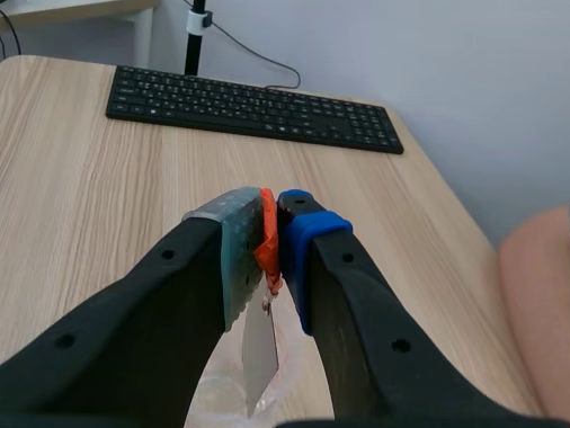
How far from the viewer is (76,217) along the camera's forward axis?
0.425m

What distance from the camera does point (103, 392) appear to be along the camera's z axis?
0.215ft

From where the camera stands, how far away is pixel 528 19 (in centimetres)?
60.9

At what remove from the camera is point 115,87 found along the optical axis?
58.1 centimetres

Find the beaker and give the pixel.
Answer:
[216,412]

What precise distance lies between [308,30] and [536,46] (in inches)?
15.08

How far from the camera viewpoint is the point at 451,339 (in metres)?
0.417

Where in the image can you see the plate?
[258, 350]

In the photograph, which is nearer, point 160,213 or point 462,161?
point 160,213

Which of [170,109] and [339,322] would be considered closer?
[339,322]

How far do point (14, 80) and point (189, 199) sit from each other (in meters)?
0.299

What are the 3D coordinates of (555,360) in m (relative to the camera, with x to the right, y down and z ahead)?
(0.238, 0.129, 0.374)

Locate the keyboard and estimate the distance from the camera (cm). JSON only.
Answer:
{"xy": [250, 108], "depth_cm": 62.5}

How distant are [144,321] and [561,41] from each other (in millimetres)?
729

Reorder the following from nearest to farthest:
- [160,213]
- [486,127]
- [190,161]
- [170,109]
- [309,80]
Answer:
[160,213] < [190,161] < [170,109] < [486,127] < [309,80]

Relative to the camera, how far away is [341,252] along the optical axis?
9.2 cm

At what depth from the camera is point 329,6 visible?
0.748m

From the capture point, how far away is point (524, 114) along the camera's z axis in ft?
2.218

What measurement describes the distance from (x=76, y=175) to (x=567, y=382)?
0.500m

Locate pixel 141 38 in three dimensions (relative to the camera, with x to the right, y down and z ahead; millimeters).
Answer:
(-306, -374, 941)
